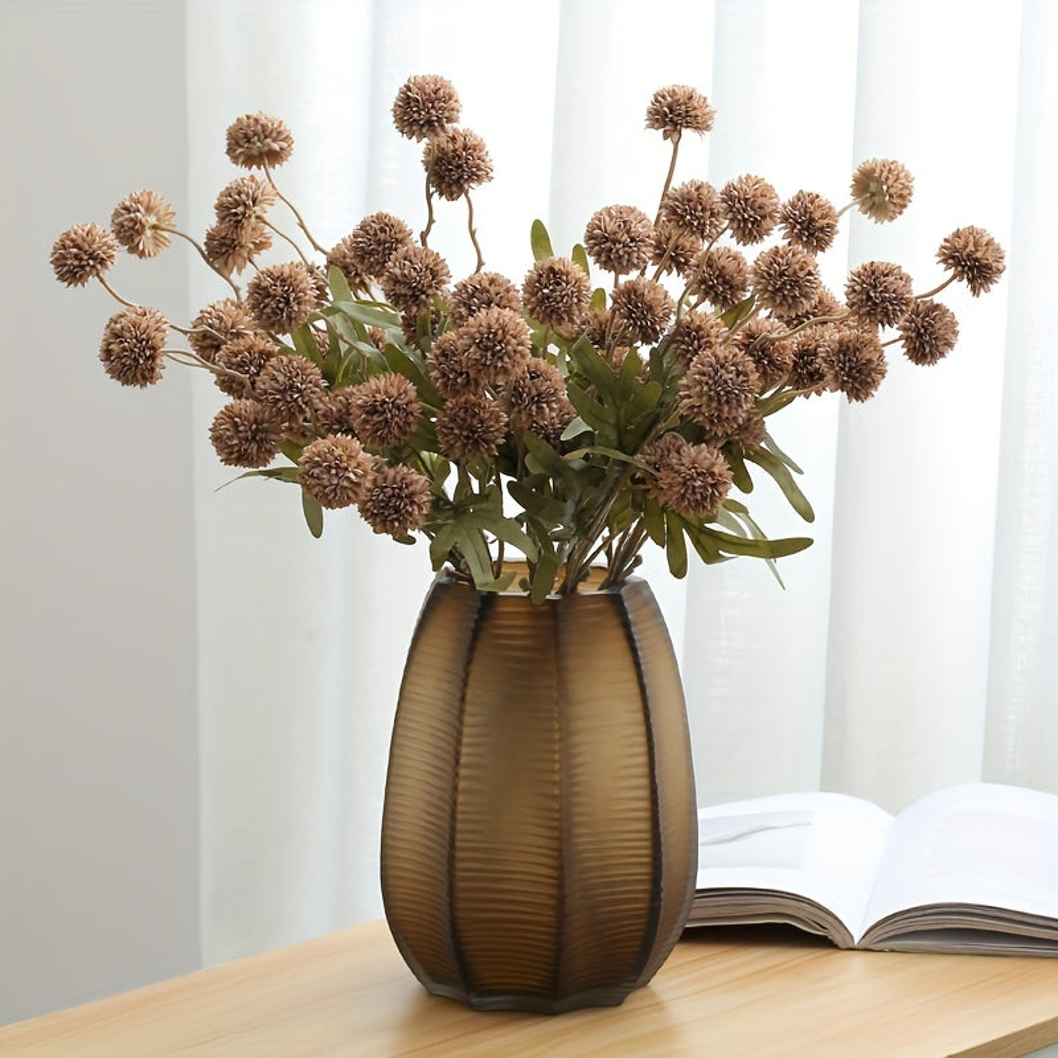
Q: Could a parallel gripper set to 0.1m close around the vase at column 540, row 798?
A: no
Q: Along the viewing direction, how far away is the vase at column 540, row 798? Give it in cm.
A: approx. 141.1cm
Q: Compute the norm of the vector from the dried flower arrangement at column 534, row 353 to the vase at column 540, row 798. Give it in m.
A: approx. 0.269m
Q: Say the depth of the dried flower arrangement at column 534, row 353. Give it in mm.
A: approx. 1439mm
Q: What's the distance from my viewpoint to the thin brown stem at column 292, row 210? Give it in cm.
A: approx. 134.9cm
